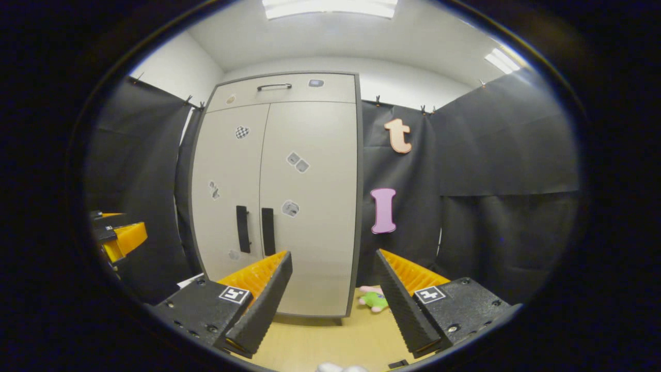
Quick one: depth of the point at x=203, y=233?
Approximately 388 mm.
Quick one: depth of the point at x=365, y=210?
Approximately 977 mm.
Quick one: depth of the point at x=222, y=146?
Approximately 398 mm.
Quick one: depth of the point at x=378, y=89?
Approximately 1070 mm.
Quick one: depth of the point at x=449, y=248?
Approximately 872 mm.
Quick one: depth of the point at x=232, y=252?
Approximately 399 mm.
